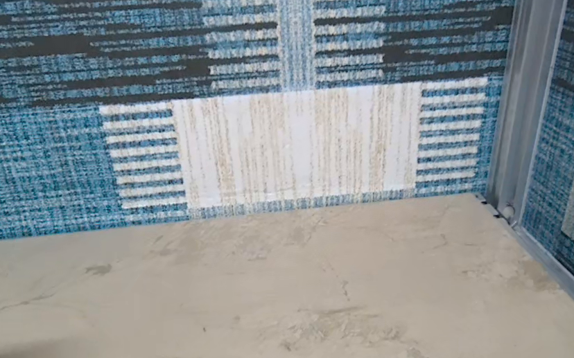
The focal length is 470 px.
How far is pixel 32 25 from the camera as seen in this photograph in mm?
449

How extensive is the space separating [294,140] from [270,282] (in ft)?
0.56

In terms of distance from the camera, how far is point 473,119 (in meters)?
0.51

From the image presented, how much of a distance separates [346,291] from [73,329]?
208 mm

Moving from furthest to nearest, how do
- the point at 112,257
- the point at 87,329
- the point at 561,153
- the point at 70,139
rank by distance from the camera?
the point at 70,139
the point at 561,153
the point at 112,257
the point at 87,329

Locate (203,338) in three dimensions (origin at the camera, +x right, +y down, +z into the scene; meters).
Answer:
(-0.059, 0.108, 0.325)

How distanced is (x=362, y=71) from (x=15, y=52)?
32.6 centimetres

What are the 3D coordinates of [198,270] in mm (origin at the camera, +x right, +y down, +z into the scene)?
(-75, 75, 399)

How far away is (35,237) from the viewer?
465mm

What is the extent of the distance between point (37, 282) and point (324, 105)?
0.31 meters

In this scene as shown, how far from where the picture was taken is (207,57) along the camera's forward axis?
47.0cm

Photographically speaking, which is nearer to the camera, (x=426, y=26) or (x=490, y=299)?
(x=490, y=299)

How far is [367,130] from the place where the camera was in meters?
0.50

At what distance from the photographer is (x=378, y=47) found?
0.48 m

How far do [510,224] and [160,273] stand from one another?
0.33 m

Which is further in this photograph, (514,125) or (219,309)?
(514,125)

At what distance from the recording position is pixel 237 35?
0.46 metres

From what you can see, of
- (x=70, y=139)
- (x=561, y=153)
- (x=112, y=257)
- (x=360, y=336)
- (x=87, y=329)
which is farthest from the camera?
(x=70, y=139)

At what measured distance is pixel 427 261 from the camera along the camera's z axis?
39.2 centimetres

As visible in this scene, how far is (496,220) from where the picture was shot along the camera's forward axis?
45.1 centimetres

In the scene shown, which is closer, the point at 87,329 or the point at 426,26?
the point at 87,329

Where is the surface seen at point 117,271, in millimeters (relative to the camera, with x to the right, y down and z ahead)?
(-146, 77, 406)

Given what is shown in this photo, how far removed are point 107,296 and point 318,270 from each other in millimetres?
173
